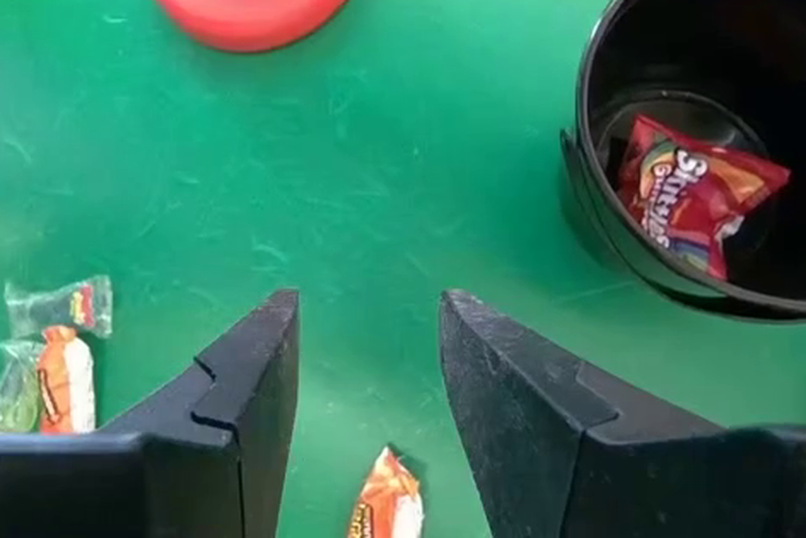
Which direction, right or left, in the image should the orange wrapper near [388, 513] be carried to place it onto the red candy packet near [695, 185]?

right

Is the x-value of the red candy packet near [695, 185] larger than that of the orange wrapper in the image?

yes

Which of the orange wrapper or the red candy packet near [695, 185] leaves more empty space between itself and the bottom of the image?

the red candy packet

